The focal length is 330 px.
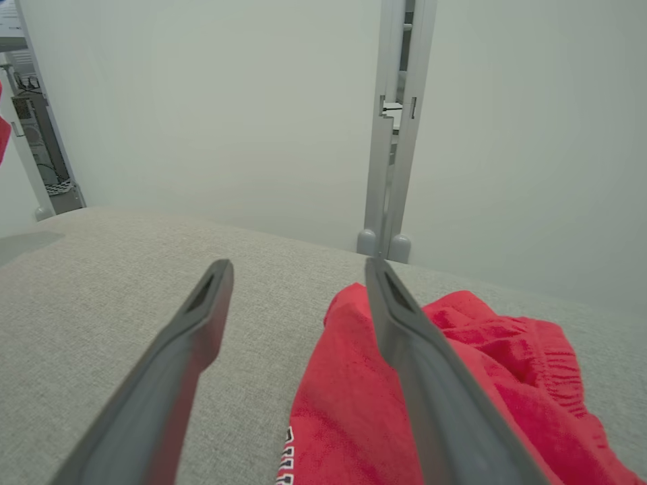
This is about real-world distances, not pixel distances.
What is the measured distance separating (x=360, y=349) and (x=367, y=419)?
0.030m

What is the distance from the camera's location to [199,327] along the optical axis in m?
0.079

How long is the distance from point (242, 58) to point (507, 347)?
0.674 meters

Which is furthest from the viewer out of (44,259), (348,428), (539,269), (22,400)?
(539,269)

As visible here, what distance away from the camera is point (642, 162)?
0.501m

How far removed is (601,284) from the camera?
0.593 m

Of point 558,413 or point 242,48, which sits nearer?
point 558,413

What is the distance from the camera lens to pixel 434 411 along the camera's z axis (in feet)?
0.215

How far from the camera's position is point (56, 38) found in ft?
2.569

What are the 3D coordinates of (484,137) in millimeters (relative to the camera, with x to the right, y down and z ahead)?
(256, -169, 560)

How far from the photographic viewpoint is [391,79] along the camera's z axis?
1.871 feet

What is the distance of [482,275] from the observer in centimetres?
66.0

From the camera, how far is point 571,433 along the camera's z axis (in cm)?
12.6

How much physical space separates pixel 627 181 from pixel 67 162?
1.343m

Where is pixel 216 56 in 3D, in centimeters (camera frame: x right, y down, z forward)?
(-21.7, -38.2, 65.7)

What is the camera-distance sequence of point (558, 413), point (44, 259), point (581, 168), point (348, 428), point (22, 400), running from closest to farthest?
point (558, 413)
point (348, 428)
point (22, 400)
point (44, 259)
point (581, 168)

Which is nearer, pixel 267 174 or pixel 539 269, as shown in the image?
pixel 539 269

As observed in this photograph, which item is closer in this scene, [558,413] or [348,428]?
[558,413]

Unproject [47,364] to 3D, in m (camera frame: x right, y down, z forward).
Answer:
(-0.198, 0.089, 0.217)

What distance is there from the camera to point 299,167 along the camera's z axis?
0.701 meters

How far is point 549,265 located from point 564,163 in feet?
0.582

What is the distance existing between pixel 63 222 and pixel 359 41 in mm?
543

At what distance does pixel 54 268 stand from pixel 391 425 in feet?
1.213
